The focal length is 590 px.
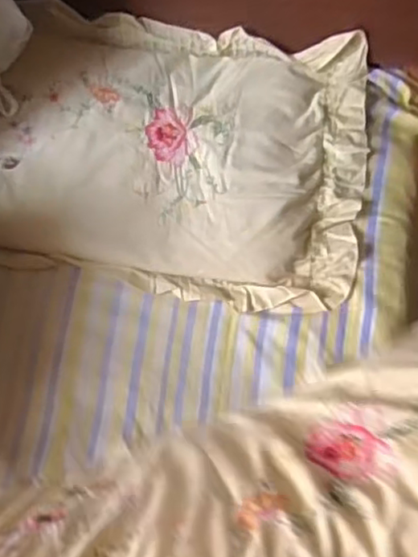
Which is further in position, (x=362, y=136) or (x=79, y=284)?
(x=362, y=136)

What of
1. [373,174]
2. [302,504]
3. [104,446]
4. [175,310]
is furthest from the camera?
[373,174]

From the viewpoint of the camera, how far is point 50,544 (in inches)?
15.40

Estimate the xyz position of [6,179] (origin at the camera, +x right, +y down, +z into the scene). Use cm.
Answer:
(-26.0, -12.3, 76.5)

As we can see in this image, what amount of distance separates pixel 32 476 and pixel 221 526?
316 millimetres

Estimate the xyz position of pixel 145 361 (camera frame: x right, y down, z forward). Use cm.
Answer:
(-7.6, 10.0, 69.8)

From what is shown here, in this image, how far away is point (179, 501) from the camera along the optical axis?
0.420 metres

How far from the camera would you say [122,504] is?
17.01 inches

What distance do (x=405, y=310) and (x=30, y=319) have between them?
45.6 cm

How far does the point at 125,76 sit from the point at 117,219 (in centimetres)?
19.3

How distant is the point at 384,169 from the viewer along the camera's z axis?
32.10 inches

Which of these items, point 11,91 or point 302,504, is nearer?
point 302,504

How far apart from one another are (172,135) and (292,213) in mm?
186

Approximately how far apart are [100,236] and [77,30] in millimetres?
277

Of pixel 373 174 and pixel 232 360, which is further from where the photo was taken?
pixel 373 174

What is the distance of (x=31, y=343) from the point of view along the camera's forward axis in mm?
698

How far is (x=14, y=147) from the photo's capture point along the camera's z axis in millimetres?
777

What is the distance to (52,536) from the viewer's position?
0.401 m

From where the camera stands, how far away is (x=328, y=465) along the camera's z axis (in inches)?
17.53

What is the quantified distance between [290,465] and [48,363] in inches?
14.12

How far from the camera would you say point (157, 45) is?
85.7cm

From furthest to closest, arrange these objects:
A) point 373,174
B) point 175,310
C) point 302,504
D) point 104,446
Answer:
point 373,174 → point 175,310 → point 104,446 → point 302,504

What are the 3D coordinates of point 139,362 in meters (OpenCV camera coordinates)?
(-0.084, 0.102, 0.697)
